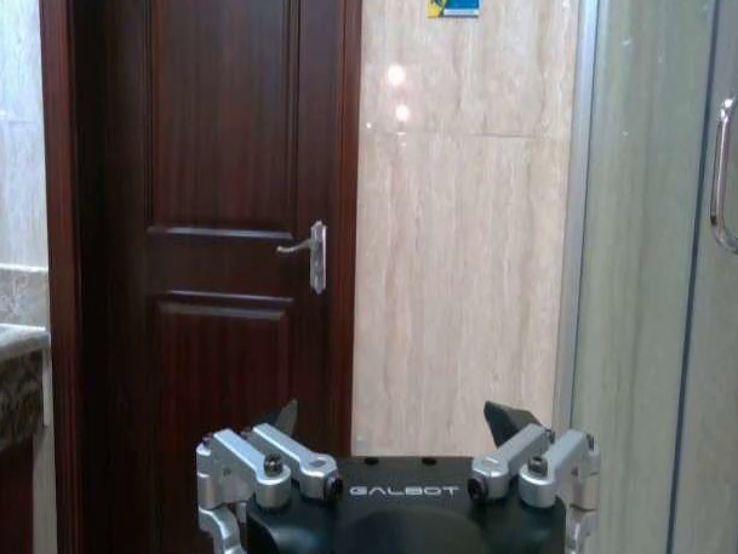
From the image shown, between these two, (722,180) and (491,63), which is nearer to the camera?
(722,180)

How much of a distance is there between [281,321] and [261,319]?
6.0cm

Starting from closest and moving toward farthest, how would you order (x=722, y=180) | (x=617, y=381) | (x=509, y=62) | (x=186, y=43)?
(x=722, y=180) → (x=617, y=381) → (x=509, y=62) → (x=186, y=43)

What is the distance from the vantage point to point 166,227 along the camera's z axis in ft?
3.664

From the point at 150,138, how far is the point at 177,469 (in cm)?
72.3

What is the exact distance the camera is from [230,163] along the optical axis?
1090 millimetres

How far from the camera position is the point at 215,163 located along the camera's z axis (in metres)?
1.094

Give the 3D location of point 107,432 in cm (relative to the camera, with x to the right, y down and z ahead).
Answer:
(-77.5, 34.4, 115.4)

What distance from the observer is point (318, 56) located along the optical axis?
1050mm

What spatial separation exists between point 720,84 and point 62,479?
156.0 cm

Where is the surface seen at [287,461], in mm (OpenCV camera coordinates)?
(-27, 45, 128)

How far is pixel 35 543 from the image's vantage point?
3.662ft

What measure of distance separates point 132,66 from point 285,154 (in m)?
0.471

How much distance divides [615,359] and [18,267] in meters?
1.451

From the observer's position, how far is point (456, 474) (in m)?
0.124

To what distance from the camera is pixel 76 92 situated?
101.6cm

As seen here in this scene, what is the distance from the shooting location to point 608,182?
81.9 centimetres

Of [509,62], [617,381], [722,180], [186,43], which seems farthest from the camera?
[186,43]

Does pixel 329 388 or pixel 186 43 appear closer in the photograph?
pixel 329 388

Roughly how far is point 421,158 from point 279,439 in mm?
862

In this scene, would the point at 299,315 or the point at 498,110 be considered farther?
the point at 299,315

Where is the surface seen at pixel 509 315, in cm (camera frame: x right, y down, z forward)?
(33.6, 7.0, 94.5)

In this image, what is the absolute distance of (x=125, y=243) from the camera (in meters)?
1.127
